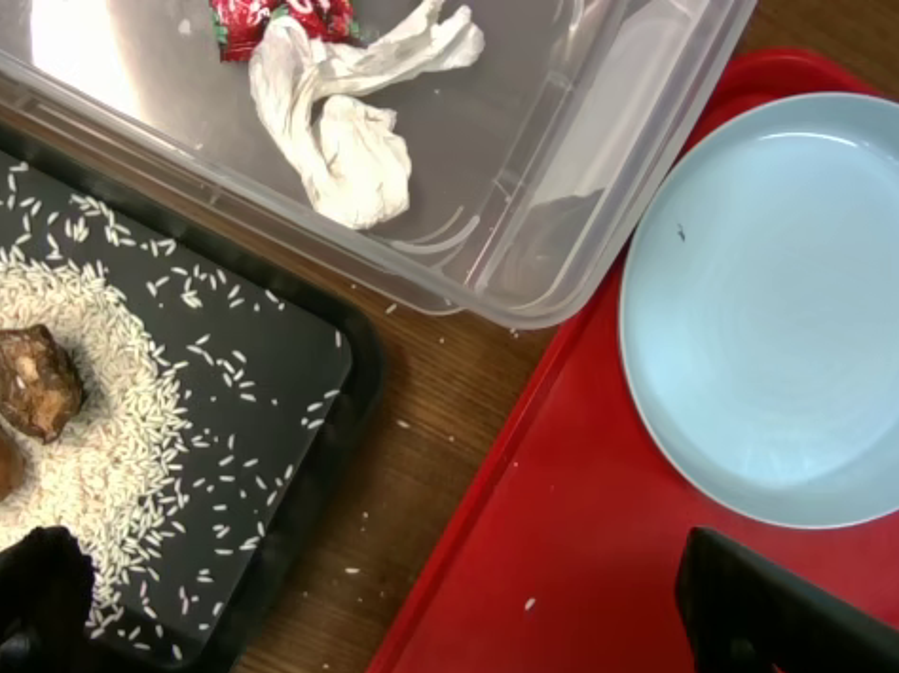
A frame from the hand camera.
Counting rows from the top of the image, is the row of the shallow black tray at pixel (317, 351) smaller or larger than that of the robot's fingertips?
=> The row number is smaller for the shallow black tray at pixel (317, 351).
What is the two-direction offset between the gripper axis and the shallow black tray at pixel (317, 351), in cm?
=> The gripper should go 2.7cm left and 4.5cm down.
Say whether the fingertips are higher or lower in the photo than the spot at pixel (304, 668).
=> The fingertips are higher in the photo.
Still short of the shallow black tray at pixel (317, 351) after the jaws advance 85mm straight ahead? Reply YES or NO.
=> YES
